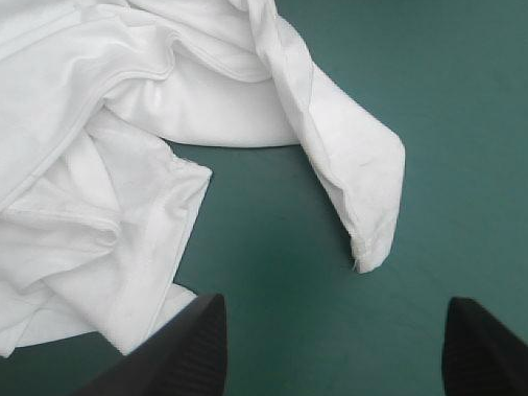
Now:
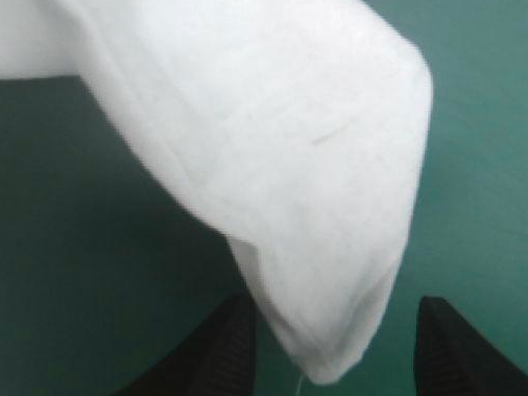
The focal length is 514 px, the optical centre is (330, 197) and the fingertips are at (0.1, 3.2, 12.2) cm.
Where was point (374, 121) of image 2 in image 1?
[382, 160]
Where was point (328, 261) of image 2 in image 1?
[367, 207]
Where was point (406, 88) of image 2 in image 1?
[394, 149]
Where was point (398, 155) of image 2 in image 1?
[393, 173]
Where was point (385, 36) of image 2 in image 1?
[385, 130]
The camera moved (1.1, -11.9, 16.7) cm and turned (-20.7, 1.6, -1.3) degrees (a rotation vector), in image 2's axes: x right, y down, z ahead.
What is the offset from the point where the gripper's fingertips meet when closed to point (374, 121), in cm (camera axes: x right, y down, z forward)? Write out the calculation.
Match in image 1: (382, 160)
Lens distortion: small
With the camera's turn undone = (382, 160) rotated by (20.7, -1.6, 1.3) degrees = (375, -39)
Shift in y = -39 - 121 = -160 px
Pixels from centre = -39 - 197 = -236 px
Depth = (focal length * move down - pixels from centre * move ahead) / shift = (514 * (-11.9) - (-236) * 16.7) / (-160) = (-6116.6 - (-3941.2)) / (-160) = -2175.4 / (-160) = 13.6 cm
Right of the camera = (x - centre x) * depth / focal length = (374 - 330) * 13.6 / 514 = 1.2 cm
Down from the camera = (y - centre y) * depth / focal length = (121 - 197) * 13.6 / 514 = -2.0 cm
From the fingertips = (right, down, depth) - fingertips = (1.2, -2.0, 13.6) - (0.1, 3.2, 12.2) = (1.1, -5.2, 1.4) cm
Between the fingers? no
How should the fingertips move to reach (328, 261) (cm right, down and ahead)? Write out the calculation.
Match in image 1: (367, 207)
Lens distortion: small
With the camera's turn undone = (367, 207) rotated by (20.7, -1.6, 1.3) degrees = (356, 15)
Shift in y = 15 - 261 = -246 px
Pixels from centre = 15 - 197 = -182 px
Depth = (focal length * move down - pixels from centre * move ahead) / shift = (514 * (-11.9) - (-182) * 16.7) / (-246) = (-6116.6 - (-3039.4)) / (-246) = -3077.2 / (-246) = 12.5 cm
Right of the camera = (x - centre x) * depth / focal length = (328 - 330) * 12.5 / 514 = 0.0 cm
Down from the camera = (y - centre y) * depth / focal length = (261 - 197) * 12.5 / 514 = 1.6 cm
From the fingertips = (right, down, depth) - fingertips = (0.0, 1.6, 12.5) - (0.1, 3.2, 12.2) = (-0.1, -1.6, 0.3) cm
Between the fingers? maybe
